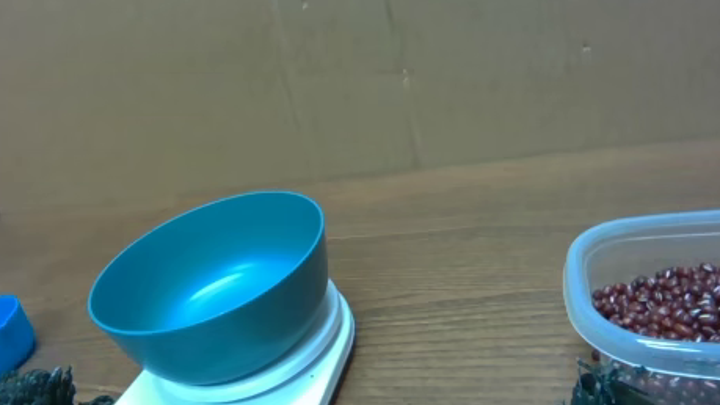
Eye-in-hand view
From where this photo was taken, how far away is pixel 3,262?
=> Around 0.699 m.
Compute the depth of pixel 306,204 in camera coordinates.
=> Around 0.376 m.
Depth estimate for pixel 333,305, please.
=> Around 0.367 m.
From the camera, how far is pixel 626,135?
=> Around 0.575 m.
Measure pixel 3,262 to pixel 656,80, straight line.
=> Around 0.863 m.
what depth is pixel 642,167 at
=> Around 0.526 m.
